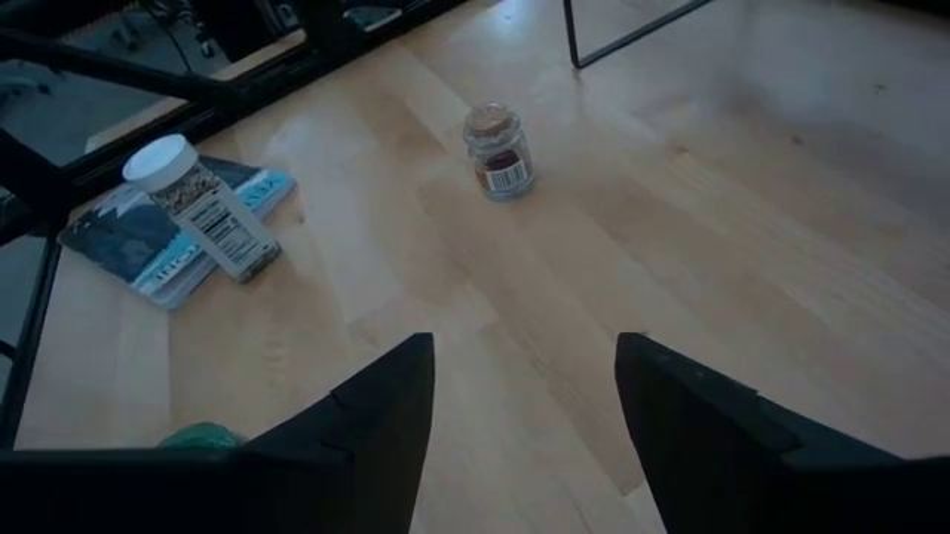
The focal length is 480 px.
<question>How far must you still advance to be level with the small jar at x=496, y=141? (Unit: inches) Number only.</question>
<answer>9.1</answer>
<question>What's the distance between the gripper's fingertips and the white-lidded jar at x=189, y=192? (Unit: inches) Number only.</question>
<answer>11.9</answer>
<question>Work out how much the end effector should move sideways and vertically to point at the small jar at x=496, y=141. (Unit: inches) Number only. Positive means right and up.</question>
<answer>(0.0, 0.9)</answer>
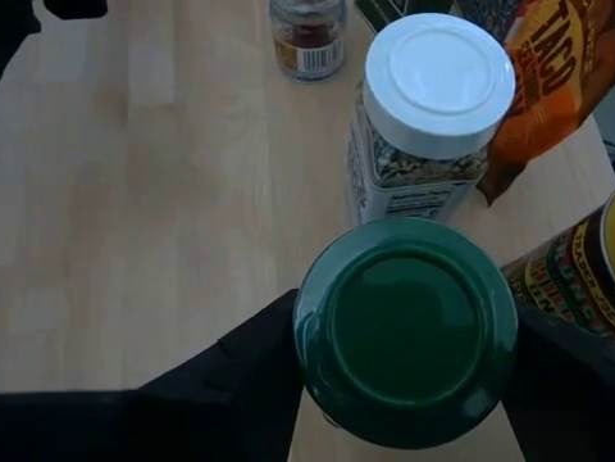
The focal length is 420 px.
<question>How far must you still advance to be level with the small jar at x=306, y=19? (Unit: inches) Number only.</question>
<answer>5.2</answer>
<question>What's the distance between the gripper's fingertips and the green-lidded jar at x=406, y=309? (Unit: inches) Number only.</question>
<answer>1.1</answer>
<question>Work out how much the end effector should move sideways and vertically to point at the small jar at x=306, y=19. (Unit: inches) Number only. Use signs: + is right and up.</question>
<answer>(-1.4, 3.2)</answer>
